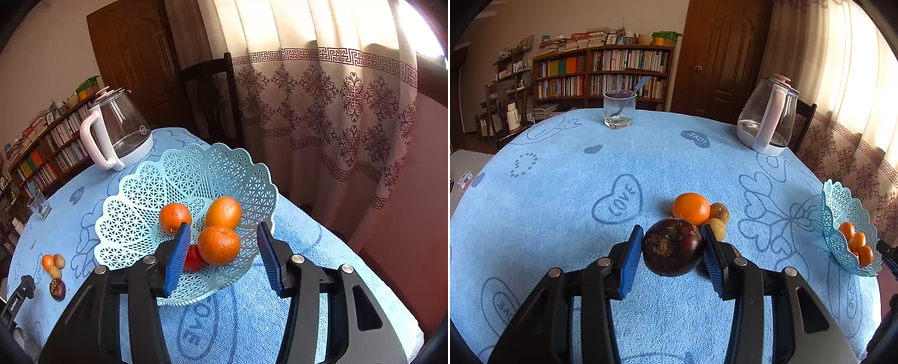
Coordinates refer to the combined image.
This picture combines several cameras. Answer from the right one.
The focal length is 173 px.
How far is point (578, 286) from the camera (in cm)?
6.2
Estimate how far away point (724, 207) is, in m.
0.19
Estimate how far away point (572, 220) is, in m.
0.16
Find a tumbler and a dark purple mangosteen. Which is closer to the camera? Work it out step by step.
Tumbler: pixel (620, 109), depth ≈ 33.6 cm
Dark purple mangosteen: pixel (673, 247), depth ≈ 10.4 cm
Depths: 10.4 < 33.6
Closer: dark purple mangosteen
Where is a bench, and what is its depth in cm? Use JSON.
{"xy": [562, 213], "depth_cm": 16.6}
